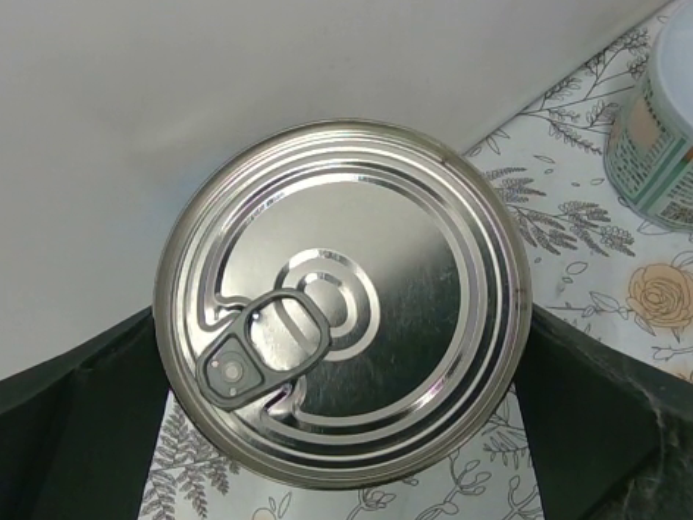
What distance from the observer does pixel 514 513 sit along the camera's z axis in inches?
8.30

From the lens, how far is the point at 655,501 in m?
0.08

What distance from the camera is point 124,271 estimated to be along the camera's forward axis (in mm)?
155

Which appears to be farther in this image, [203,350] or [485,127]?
[485,127]

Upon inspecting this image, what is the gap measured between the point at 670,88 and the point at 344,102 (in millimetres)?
106

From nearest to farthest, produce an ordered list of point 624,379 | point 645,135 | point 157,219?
point 624,379 → point 157,219 → point 645,135

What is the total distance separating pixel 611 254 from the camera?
0.772 ft

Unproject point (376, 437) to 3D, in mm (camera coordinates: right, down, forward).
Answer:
(6, 34, 112)

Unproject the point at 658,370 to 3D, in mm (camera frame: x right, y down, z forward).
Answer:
(53, 19, 97)

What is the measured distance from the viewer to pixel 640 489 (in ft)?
0.27

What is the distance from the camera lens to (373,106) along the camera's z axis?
0.17 m

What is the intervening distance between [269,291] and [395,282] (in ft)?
0.09

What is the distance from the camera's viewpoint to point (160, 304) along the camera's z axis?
119 mm

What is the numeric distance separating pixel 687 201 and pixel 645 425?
0.16 m

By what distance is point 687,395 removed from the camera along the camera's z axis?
0.279 ft

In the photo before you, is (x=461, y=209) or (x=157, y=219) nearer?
(x=461, y=209)

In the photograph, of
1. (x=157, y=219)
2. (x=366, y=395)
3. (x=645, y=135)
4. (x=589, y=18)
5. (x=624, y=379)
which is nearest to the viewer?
(x=624, y=379)

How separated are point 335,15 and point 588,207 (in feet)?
0.51

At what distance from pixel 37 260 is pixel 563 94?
22.6cm

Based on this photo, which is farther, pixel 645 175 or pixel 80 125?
pixel 645 175

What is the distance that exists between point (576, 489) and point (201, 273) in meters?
0.08

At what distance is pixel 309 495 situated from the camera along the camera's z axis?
0.22 metres

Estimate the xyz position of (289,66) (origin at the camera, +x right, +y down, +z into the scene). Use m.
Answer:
(-0.014, -0.046, 0.136)
